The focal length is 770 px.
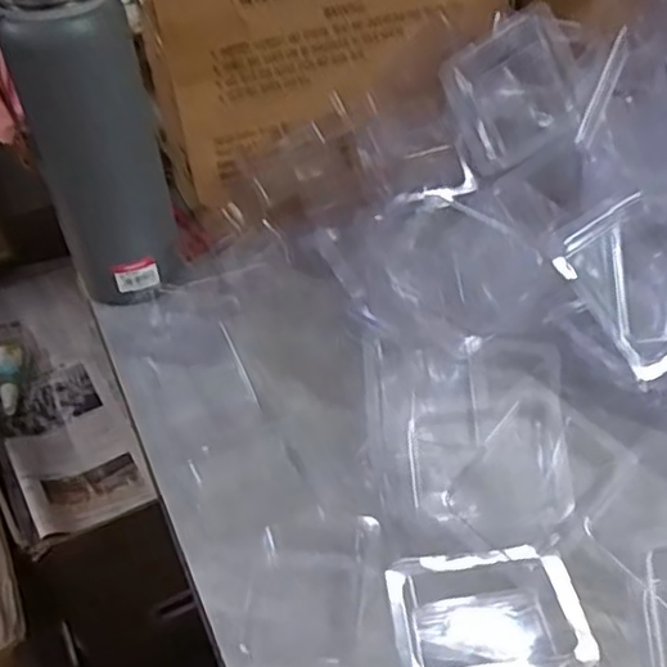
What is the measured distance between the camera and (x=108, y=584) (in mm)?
943

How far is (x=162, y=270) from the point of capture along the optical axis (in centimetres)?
63.6

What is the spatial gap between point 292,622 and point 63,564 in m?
0.57

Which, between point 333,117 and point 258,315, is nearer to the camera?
point 258,315

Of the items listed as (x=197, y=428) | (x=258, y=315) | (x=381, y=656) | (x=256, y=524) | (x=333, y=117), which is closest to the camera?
(x=381, y=656)

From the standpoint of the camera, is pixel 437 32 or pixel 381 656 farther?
pixel 437 32

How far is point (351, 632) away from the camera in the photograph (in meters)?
0.40

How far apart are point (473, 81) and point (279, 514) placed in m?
0.31

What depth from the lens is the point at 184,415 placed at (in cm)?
52.0

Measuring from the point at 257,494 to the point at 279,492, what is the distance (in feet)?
0.04

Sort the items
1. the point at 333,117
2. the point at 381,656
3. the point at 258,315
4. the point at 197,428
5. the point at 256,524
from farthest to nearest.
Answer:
1. the point at 333,117
2. the point at 258,315
3. the point at 197,428
4. the point at 256,524
5. the point at 381,656

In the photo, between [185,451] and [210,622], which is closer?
[210,622]

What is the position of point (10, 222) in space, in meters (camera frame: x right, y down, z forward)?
(-0.544, -0.184, 1.313)

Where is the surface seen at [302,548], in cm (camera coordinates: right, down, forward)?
(-1.8, 12.6, 44.2)

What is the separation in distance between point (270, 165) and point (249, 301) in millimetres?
141

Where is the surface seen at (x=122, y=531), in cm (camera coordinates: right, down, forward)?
(-24.5, 23.1, 87.8)

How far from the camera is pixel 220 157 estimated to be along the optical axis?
0.65 meters

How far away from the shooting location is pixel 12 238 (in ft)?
4.18

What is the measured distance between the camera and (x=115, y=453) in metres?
1.00

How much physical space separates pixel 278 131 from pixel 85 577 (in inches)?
23.41

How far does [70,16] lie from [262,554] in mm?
351

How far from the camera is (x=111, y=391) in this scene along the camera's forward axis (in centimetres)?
109.1

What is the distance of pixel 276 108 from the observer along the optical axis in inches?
25.13
